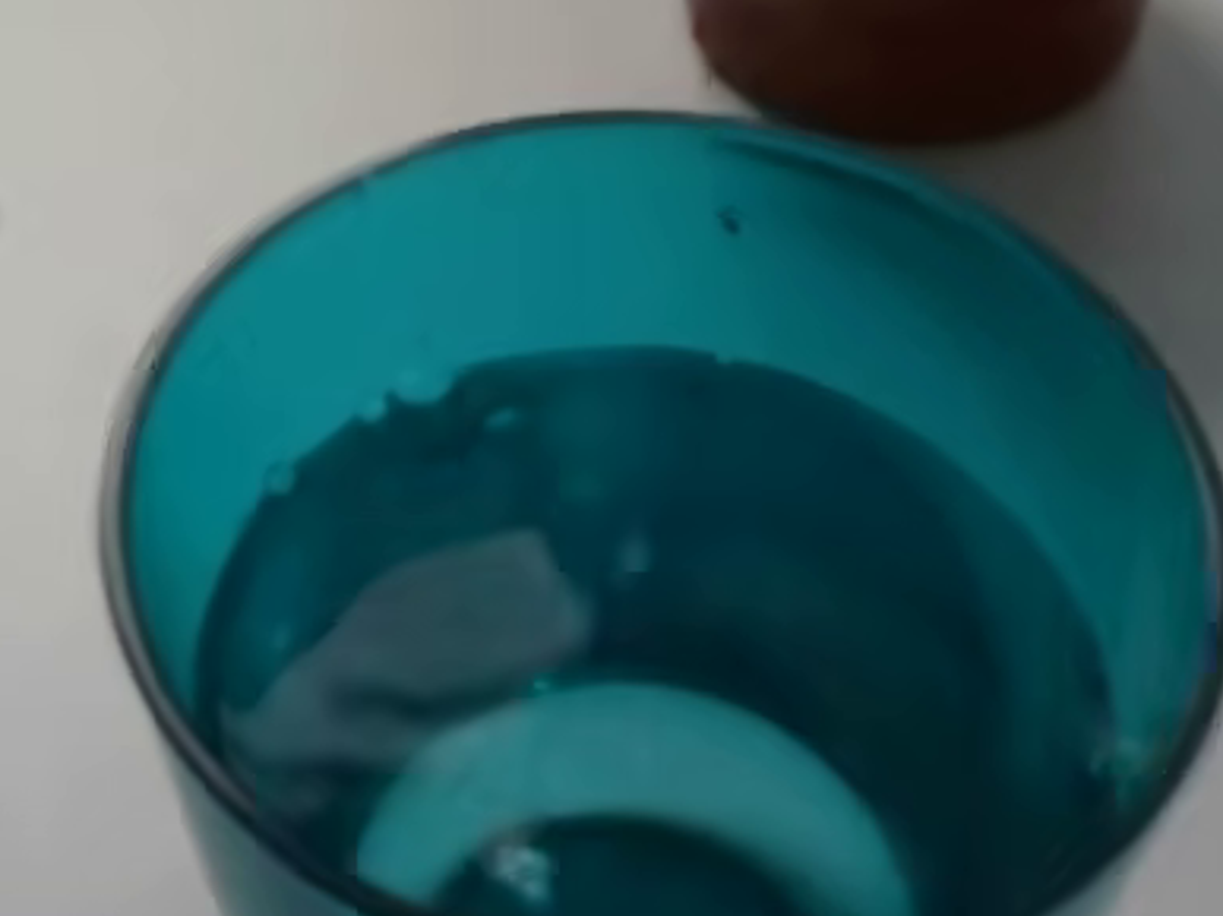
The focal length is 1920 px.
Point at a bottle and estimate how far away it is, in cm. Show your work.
Location: (870, 52)
Edge pixels: (706, 53), (1126, 53)
Size in the image = 1126 - 706 = 420 px
Physical size ≈ 5.9 cm
Depth = focal length · physical size / size in the image = 1920 · 5.9 / 420 = 27.0 cm
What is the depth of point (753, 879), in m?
0.208
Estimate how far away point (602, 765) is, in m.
0.211
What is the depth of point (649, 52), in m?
0.291
